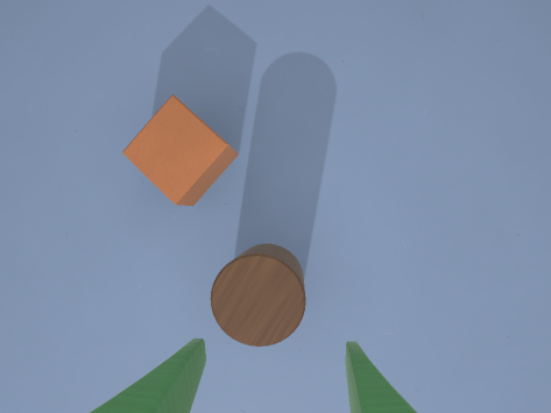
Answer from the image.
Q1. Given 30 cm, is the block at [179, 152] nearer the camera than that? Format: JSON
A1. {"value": true}

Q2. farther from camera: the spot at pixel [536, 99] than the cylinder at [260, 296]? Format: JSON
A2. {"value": true}

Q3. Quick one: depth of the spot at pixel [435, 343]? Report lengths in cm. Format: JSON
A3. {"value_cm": 20.0}

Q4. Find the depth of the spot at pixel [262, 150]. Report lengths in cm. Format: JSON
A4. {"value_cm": 20.5}

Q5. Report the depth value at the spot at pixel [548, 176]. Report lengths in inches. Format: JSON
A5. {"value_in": 7.8}

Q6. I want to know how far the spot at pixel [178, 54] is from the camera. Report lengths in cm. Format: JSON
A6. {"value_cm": 20.8}

